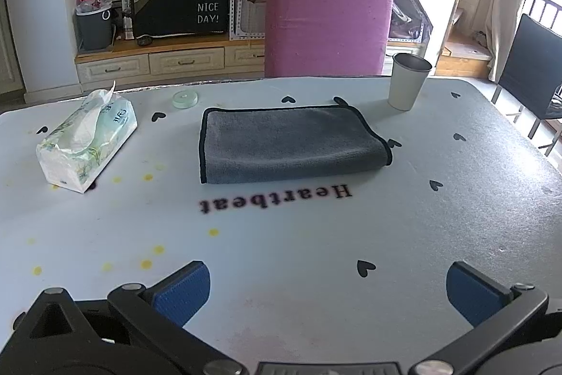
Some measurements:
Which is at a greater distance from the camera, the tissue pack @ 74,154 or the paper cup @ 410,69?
the paper cup
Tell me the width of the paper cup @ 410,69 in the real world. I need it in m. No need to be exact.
0.06 metres
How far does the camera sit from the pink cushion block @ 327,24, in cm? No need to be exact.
192 centimetres
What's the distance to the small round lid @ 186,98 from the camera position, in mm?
636 millimetres
